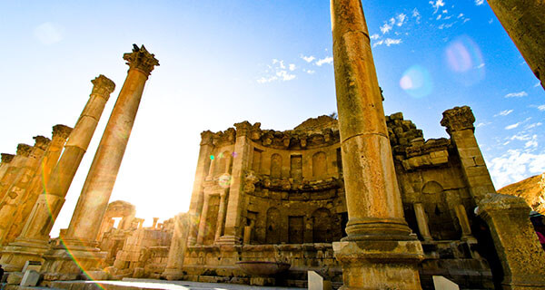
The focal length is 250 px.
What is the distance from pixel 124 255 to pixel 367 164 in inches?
587

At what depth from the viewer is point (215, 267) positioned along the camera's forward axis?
38.1 feet

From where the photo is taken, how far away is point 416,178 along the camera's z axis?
1143 cm

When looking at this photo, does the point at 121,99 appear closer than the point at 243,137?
Yes

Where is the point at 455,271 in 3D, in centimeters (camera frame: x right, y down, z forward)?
(584, 404, 786)

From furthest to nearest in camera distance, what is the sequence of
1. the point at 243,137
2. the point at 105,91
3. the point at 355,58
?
the point at 243,137 > the point at 105,91 > the point at 355,58

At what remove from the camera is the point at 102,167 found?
7.62 m

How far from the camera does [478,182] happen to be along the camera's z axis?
31.6ft

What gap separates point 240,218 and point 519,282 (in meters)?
11.3

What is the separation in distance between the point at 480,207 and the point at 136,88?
11.1m

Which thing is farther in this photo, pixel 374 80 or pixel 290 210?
pixel 290 210

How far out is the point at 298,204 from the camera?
16062mm

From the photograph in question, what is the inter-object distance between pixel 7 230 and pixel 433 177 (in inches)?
807

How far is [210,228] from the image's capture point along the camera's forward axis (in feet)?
48.5

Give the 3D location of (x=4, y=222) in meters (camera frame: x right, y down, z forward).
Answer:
(-13.20, 3.82, 12.12)

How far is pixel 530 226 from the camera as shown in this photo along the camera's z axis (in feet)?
16.9

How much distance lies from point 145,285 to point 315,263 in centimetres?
648

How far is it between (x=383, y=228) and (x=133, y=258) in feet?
47.9

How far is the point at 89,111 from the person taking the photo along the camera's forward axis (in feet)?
35.3

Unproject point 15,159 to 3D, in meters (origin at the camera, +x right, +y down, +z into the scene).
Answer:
(-15.28, 0.84, 14.67)

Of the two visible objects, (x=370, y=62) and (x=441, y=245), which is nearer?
(x=370, y=62)

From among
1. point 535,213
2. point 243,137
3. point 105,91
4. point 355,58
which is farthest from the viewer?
point 243,137

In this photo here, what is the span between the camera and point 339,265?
29.4 ft
